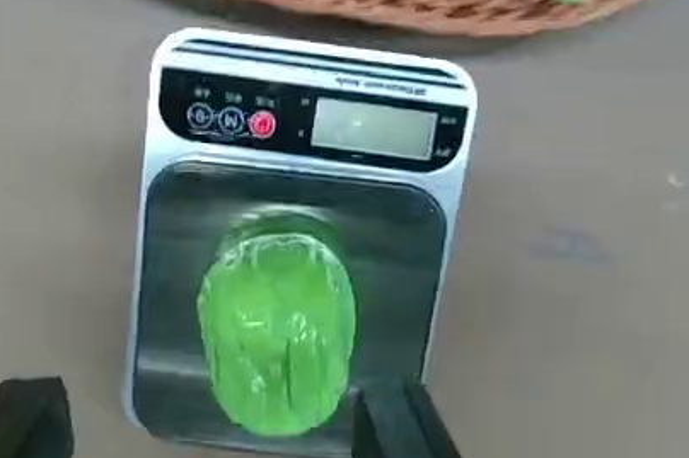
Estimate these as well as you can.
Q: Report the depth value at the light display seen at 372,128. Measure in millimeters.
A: Close to 299 millimeters.
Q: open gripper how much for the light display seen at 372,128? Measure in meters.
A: I'd estimate 0.022 meters.
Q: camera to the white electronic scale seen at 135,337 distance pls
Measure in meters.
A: Around 0.321 meters.
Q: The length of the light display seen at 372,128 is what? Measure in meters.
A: Looks like 0.054 meters.
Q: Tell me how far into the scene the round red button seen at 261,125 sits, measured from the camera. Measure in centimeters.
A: The round red button seen at 261,125 sits about 30.1 centimeters away.
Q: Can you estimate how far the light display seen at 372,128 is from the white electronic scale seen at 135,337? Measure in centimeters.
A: ~15.1 centimeters
